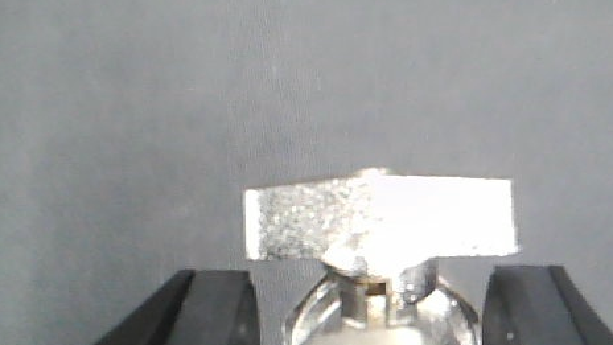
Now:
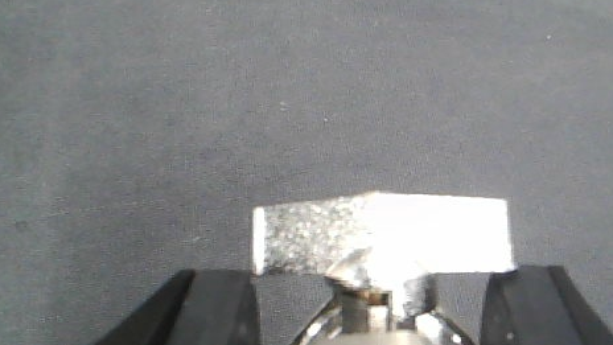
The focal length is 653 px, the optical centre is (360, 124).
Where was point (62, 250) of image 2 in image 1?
[44, 223]
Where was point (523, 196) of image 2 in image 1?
[526, 166]
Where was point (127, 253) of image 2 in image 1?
[112, 226]
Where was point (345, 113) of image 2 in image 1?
[340, 78]
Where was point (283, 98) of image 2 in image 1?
[274, 62]
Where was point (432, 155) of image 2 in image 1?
[431, 123]
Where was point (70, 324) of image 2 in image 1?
[54, 301]
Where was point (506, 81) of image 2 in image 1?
[510, 44]
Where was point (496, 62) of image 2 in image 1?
[499, 24]
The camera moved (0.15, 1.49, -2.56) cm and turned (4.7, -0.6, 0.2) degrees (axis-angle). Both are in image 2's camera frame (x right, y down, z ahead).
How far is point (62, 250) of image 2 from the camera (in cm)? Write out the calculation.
Same point in image 1: (44, 223)
Lens distortion: small
With the camera's turn undone = (44, 223) rotated by (-4.7, 0.6, -0.2) degrees = (48, 279)
Disparity in y = 279 - 250 = 29 px
Pixels from centre = 279 - 124 = 155 px
Depth = (focal length * move down - pixels from centre * move ahead) / disparity = (653 * 1.49 - 155 * (-2.56)) / 29 = (972.97 - (-396.8)) / 29 = 1369.77 / 29 = 47.2 cm
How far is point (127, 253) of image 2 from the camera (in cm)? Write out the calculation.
Same point in image 1: (112, 226)
Lens distortion: small
With the camera's turn undone = (112, 226) rotated by (-4.7, 0.6, -0.2) degrees = (116, 282)
Disparity in y = 282 - 253 = 29 px
Pixels from centre = 282 - 124 = 158 px
Depth = (focal length * move down - pixels from centre * move ahead) / disparity = (653 * 1.49 - 158 * (-2.56)) / 29 = (972.97 - (-404.48)) / 29 = 1377.45 / 29 = 47.5 cm
